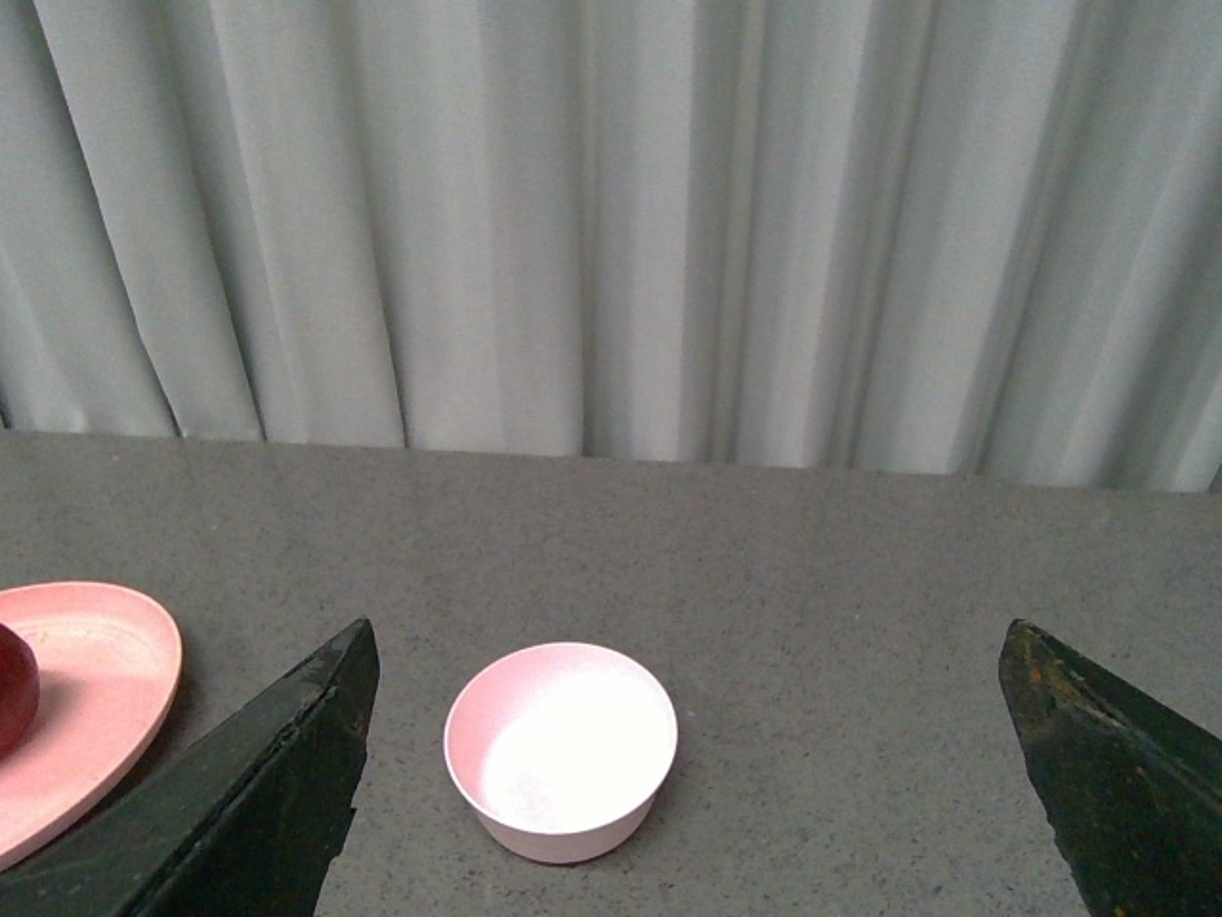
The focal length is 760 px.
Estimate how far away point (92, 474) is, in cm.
70.1
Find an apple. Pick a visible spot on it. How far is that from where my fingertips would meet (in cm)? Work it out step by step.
Where the fingertips would meet: at (671, 638), depth: about 10.0 cm
Apple: at (20, 667), depth: about 42.7 cm
Ahead = object depth - fingertip depth = 42.7 - 10.0 = 32.7 cm
Right of the fingertips: about -34.3 cm
Down from the fingertips: about 9.1 cm
Straight-line distance = sqrt(ahead^2 + right^2 + down^2) = sqrt(32.7^2 + (-34.3)^2 + 9.1^2) = 48.3 cm
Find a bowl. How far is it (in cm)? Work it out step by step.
Location: (562, 734)
Edges: (503, 658), (629, 835)
Span in pixels = sqrt((629 - 503)^2 + (835 - 658)^2) = 217 px
True span: about 12.1 cm
Depth = focal length * true span / span in pixels = 760 * 12.1 / 217 = 42.4 cm
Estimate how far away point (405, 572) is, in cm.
58.2
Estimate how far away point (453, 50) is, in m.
0.56
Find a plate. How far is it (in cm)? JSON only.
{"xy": [104, 640], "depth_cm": 50.7}
